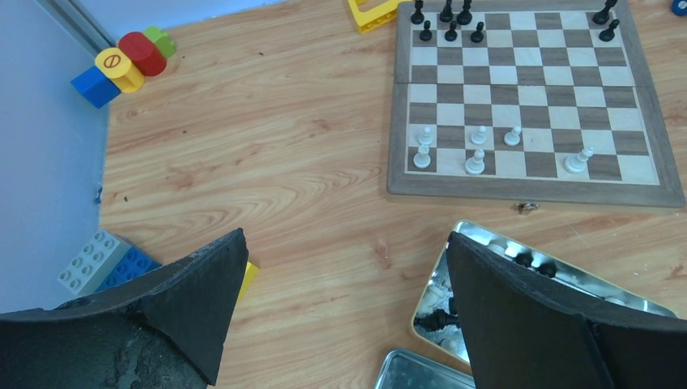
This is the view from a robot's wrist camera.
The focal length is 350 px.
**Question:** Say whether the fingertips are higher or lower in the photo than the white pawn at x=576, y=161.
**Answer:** lower

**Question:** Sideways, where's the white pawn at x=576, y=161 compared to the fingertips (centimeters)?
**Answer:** right 23.4cm

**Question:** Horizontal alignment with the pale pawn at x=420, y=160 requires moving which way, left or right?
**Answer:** right

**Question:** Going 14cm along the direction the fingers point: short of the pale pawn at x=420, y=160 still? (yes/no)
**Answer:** yes

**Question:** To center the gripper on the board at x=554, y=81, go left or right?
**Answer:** right

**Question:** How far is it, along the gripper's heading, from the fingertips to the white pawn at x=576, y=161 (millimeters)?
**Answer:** roughly 174mm

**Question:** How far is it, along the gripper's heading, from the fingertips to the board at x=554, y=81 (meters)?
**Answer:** roughly 0.278m

